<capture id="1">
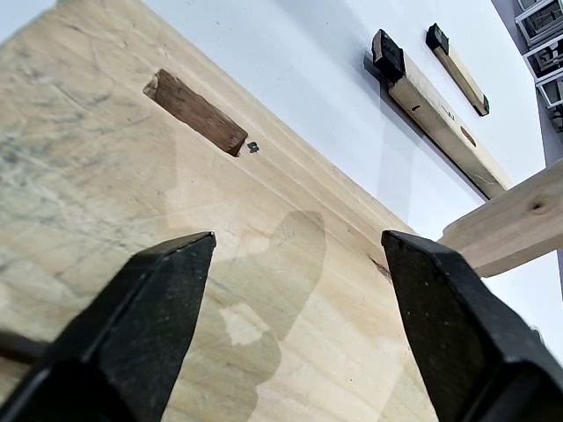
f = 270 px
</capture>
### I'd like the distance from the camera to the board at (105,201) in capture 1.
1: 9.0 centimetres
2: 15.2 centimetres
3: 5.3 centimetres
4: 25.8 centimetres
1: 9.0 centimetres

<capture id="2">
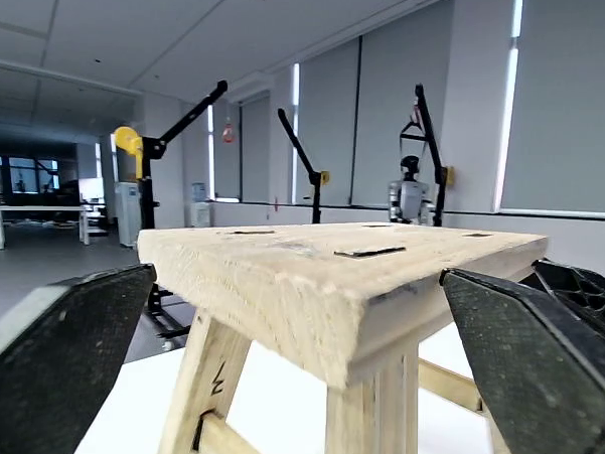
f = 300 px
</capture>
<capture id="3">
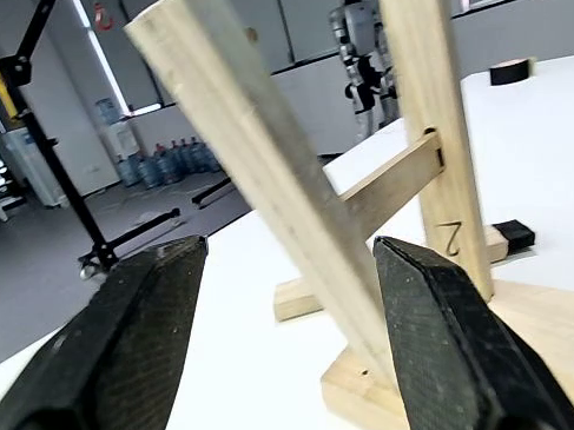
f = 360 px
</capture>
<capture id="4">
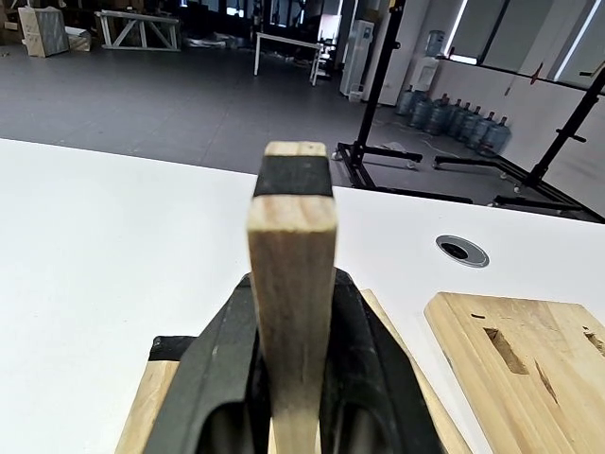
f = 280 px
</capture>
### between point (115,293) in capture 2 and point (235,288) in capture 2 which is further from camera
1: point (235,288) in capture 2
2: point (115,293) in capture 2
1: point (235,288) in capture 2

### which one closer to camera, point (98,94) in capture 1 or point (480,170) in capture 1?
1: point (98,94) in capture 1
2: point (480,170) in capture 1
1: point (98,94) in capture 1

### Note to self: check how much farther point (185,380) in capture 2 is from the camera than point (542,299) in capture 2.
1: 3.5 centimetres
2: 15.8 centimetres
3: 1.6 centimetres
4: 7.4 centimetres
4: 7.4 centimetres

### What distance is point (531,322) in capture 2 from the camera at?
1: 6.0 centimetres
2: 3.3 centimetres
1: 6.0 centimetres

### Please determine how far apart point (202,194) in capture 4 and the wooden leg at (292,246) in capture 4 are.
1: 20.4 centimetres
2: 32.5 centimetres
2: 32.5 centimetres

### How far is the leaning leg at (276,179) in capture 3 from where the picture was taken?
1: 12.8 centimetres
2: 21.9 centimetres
1: 12.8 centimetres

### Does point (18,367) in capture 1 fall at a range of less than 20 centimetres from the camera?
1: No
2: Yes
2: Yes

